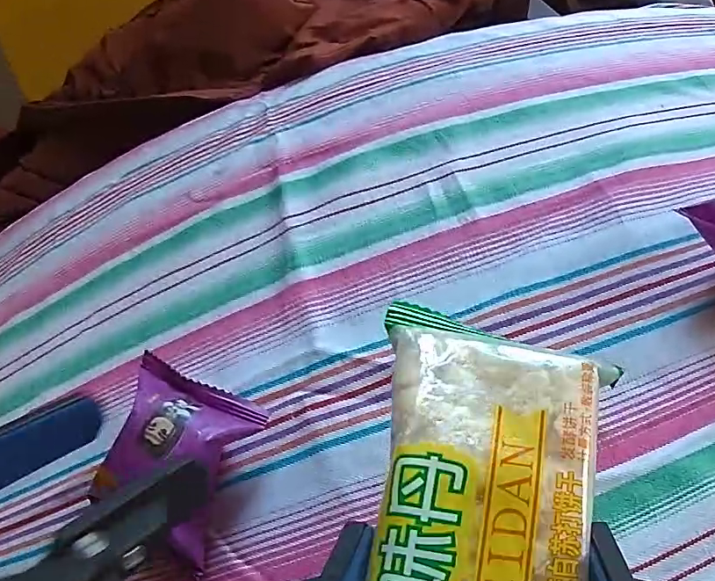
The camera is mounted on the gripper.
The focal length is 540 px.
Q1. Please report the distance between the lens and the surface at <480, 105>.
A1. around 259 mm

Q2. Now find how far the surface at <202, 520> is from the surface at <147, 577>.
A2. around 34 mm

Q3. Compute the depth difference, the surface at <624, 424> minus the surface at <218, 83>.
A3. around -243 mm

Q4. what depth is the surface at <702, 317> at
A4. around 161 mm

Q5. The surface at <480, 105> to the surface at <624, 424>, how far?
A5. around 177 mm

